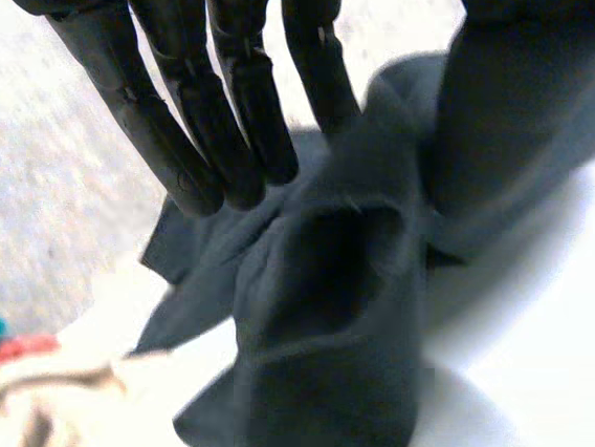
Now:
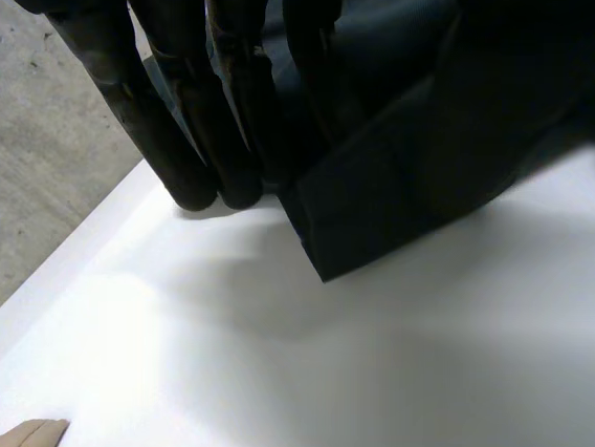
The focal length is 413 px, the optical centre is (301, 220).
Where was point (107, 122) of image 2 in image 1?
hidden
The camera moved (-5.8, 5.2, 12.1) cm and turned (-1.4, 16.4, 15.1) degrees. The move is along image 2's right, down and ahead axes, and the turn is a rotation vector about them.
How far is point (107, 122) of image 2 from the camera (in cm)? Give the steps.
Match in image 1: hidden, so can't triangulate
Depth by eye ≈ 50.6 cm
